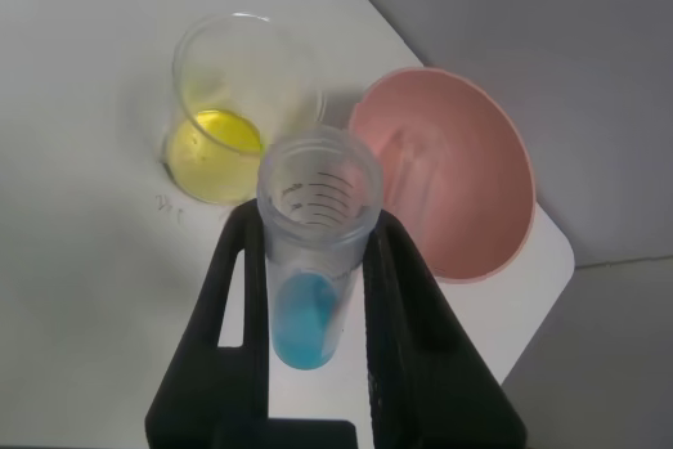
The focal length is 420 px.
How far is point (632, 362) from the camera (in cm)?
44.9
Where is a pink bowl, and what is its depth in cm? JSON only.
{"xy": [470, 227], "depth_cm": 32.3}
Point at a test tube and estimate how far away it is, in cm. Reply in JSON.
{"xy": [308, 259], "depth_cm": 11.1}
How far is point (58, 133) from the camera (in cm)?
27.6
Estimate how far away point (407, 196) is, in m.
0.33
